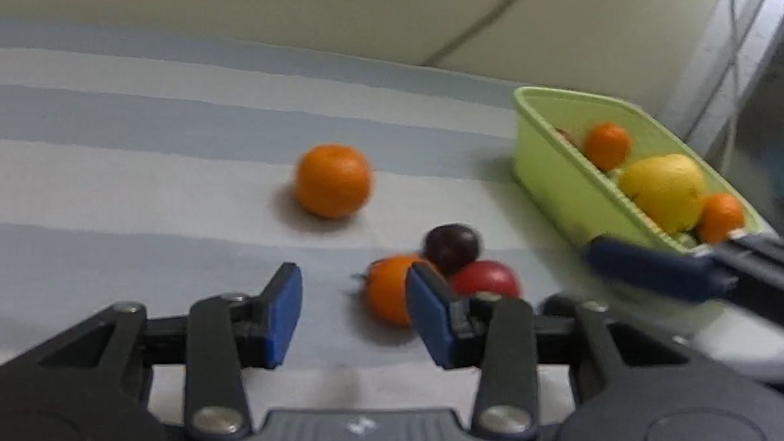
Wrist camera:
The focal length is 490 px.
Is the orange fruit at 333,176 under 0.09 m across? Answer yes or no.
yes
Getting the lime green basket at 583,203 to the orange fruit at 333,176 means moving it which way on screen, right or left?
left
What horizontal direction, left or right, takes the yellow fruit at 667,188 to the orange fruit at 333,176 in this picture?
left
